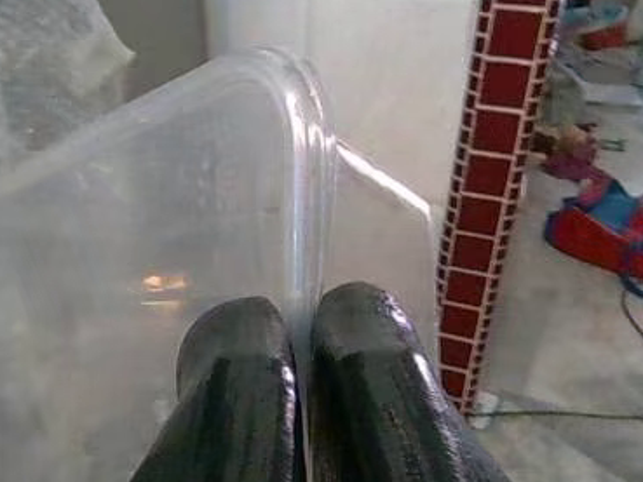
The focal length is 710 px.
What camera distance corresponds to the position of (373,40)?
2.390 feet

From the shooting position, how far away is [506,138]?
0.755 m

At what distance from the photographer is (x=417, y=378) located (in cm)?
7.5

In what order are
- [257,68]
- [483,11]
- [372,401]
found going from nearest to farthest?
[372,401], [257,68], [483,11]

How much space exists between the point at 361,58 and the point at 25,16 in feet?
1.333

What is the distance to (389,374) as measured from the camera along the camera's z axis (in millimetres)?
75

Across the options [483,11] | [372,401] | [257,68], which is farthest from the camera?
[483,11]

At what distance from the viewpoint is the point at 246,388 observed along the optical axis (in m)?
0.070

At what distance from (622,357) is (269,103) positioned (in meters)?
1.340

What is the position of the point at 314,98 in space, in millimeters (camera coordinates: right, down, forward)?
(-1, -22, 111)

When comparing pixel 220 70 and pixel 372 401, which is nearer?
pixel 372 401

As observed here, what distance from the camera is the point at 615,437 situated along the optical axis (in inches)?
44.95

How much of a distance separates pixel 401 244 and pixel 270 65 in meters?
0.052

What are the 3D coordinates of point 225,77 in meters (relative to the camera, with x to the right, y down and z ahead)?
(-0.016, -0.027, 0.117)

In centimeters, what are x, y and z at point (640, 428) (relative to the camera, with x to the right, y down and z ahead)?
(49.7, 29.8, 116.4)

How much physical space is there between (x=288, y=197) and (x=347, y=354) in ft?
0.112

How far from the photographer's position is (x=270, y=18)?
74.9cm

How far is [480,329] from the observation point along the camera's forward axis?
2.829ft

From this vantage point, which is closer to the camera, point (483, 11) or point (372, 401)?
point (372, 401)

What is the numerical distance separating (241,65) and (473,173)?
26.74 inches

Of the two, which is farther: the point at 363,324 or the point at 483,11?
the point at 483,11

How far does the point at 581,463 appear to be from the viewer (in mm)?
1092
